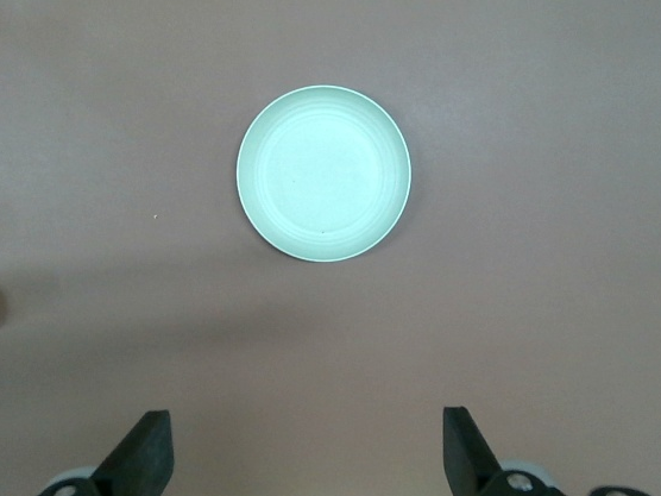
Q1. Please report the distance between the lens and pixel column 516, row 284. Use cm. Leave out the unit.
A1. 63.6

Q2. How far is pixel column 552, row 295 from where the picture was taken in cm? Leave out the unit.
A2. 63.9

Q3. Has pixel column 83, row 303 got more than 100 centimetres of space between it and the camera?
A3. no

